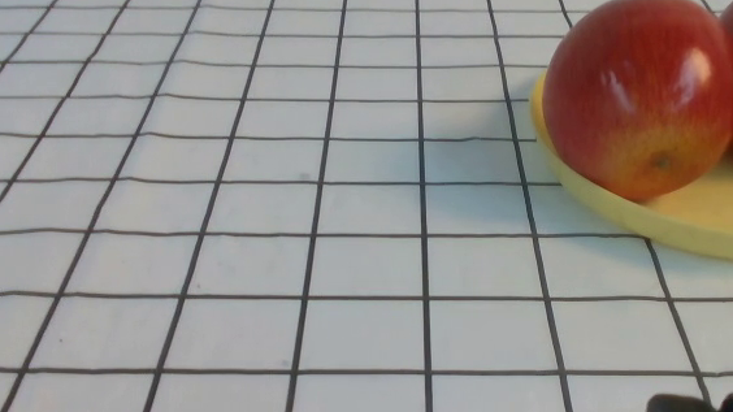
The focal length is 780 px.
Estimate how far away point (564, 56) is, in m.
0.330
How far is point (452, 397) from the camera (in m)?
0.274
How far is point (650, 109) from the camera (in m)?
0.308
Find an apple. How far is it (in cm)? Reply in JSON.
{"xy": [642, 82], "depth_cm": 30.7}
